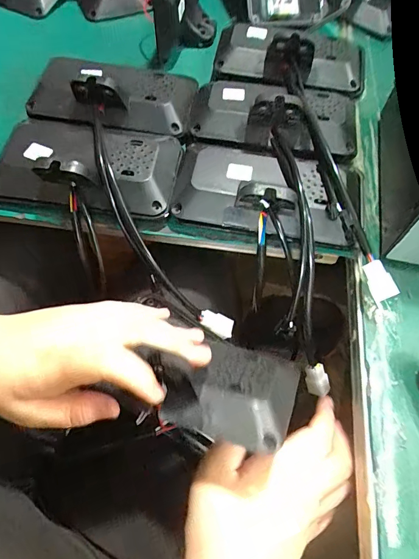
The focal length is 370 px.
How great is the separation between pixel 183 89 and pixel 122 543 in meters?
0.41

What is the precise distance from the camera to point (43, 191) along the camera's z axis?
0.31 meters

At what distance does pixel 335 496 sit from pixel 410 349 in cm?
12.1

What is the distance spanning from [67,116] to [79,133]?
34 millimetres

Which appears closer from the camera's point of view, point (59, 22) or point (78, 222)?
point (78, 222)

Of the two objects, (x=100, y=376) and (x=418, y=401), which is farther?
(x=418, y=401)

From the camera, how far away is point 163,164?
12.63 inches

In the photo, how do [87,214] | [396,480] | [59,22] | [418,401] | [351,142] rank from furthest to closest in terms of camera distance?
1. [59,22]
2. [351,142]
3. [87,214]
4. [418,401]
5. [396,480]

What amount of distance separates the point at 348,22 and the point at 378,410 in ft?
1.55

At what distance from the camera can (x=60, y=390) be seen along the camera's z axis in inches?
8.52

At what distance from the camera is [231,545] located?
0.791 feet

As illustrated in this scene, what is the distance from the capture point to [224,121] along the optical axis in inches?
13.99

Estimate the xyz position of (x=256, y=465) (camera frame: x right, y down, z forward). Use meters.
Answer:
(0.031, 0.124, 0.249)

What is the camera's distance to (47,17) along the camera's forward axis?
0.48 m

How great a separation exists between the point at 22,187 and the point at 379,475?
34.0 centimetres

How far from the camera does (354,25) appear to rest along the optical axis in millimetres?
475

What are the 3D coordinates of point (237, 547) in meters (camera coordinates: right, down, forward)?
(0.018, 0.173, 0.242)

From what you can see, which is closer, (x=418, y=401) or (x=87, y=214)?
(x=418, y=401)

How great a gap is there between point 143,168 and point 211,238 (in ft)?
0.27

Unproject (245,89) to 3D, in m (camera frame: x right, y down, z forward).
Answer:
(0.036, -0.188, 0.370)

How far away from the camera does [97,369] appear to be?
21.0 cm

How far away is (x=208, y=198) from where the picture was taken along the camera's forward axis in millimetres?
306

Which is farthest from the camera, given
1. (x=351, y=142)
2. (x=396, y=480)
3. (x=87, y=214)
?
(x=351, y=142)
